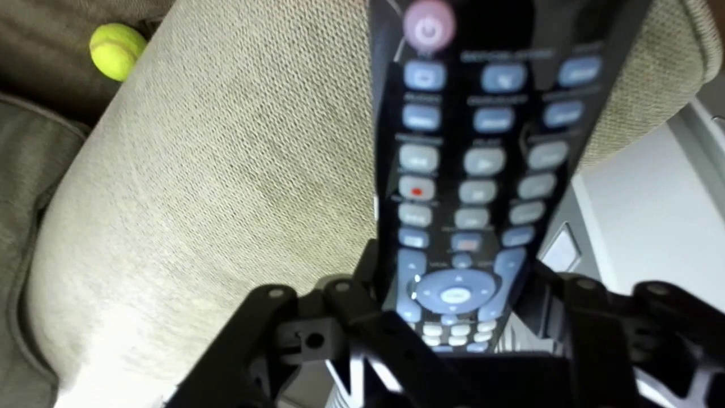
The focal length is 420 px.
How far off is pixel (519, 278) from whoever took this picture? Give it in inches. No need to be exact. 5 in
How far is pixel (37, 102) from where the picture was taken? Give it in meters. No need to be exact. 0.52 m
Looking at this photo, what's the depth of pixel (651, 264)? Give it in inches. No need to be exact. 11 in
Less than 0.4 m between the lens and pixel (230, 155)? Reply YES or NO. YES
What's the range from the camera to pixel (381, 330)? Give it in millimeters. 96 mm
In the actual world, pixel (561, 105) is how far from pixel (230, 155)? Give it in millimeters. 236 mm
